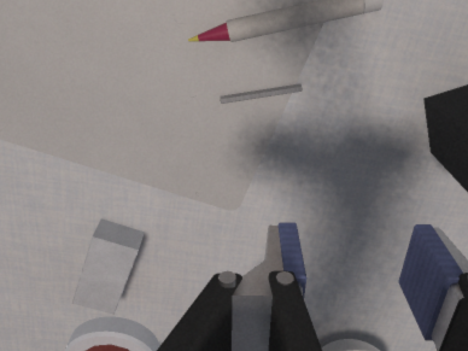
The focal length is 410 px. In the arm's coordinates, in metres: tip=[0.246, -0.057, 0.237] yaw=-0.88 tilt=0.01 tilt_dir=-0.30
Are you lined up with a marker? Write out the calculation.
Marker: at (296, 16)
Going straight down, the gripper lands at: (291, 92)
Offset right in the picture ≈ -0.003 m
Offset up in the picture ≈ 0.053 m
Picture right, in the arm's axes = (cos(yaw), sin(yaw)) = (cos(-0.88), sin(-0.88)) = (0.637, -0.771)
Picture up, in the arm's axes = (-sin(yaw), cos(yaw)) = (0.771, 0.637)
Move = offset right × picture right + offset up × picture up = -0.003 × (0.637, -0.771) + 0.053 × (0.771, 0.637) = (0.039, 0.036) m
Goal = tip + move = (0.246, -0.057) + (0.039, 0.036) = (0.285, -0.021) m
Length of the move = √(0.039² + 0.036²) = 0.053 m
Lined up (within 0.02 m)? 0.053 ≥ 0.02, so no
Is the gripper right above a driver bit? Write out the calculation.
Driver bit: at (261, 93)
Going straight down, the gripper lands at: (291, 92)
Offset right in the picture ≈ -0.021 m
Offset up in the picture ≈ 0.001 m
Picture right, in the arm's axes = (cos(yaw), sin(yaw)) = (cos(-0.88), sin(-0.88)) = (0.637, -0.771)
Picture up, in the arm's axes = (-sin(yaw), cos(yaw)) = (0.771, 0.637)
Move = offset right × picture right + offset up × picture up = -0.021 × (0.637, -0.771) + 0.001 × (0.771, 0.637) = (-0.013, 0.017) m
Goal = tip + move = (0.246, -0.057) + (-0.013, 0.017) = (0.233, -0.040) m
Length of the move = √((-0.013)² + 0.017²) = 0.021 m
Lined up (within 0.02 m)? 0.021 ≥ 0.02, so no
